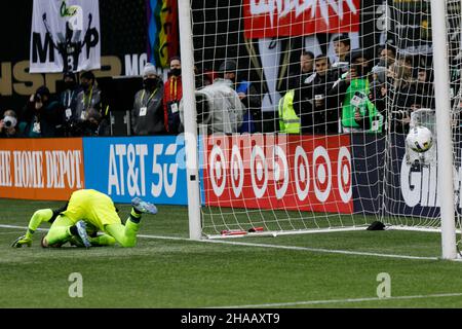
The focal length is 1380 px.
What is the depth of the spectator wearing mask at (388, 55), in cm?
1776.6
